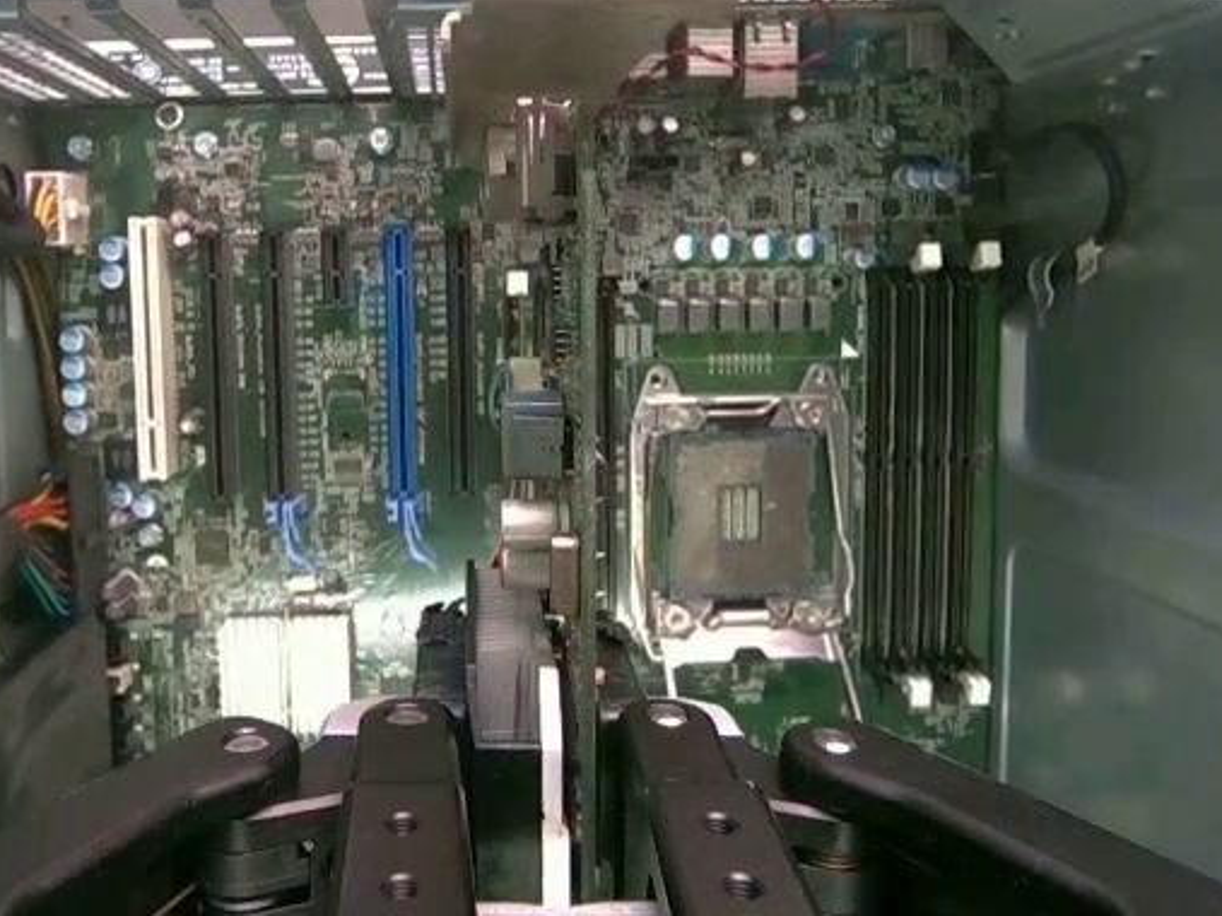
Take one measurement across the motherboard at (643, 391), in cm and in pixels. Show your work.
True span: about 31.5 cm
Edges: (63, 385), (989, 395)
Span in the image = sqrt((989 - 63)^2 + (395 - 385)^2) = 926 px
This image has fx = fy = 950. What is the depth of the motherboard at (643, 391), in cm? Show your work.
Depth = focal length * true span / span in the image = 950 * 31.5 / 926 = 32.3 cm
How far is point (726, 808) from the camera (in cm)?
8.5
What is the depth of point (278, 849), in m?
0.093
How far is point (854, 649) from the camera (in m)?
0.332
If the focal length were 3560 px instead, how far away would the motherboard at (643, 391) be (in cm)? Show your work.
Depth = focal length * true span / span in the image = 3560 * 31.5 / 926 = 121.1 cm
